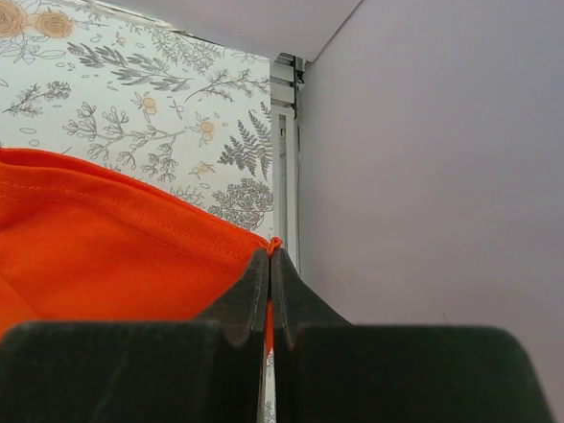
Input: Measure how much further back the point at (x=474, y=63) is relative to the point at (x=545, y=361).
Output: Roughly 5.7 cm
Input: How far away from the viewer does the point at (x=136, y=1) sit?
Output: Roughly 36.6 cm
Input: Which of these two is further from the camera: the point at (x=539, y=99), the point at (x=5, y=40)?
Output: The point at (x=5, y=40)
Input: The point at (x=246, y=20) — depth?
Output: Roughly 39.4 cm
Input: Between the point at (x=175, y=145) and the point at (x=539, y=99), what's the distance?
Output: Roughly 28.0 cm
Input: Estimate the distance between the camera and the point at (x=175, y=145).
Output: Roughly 35.0 cm
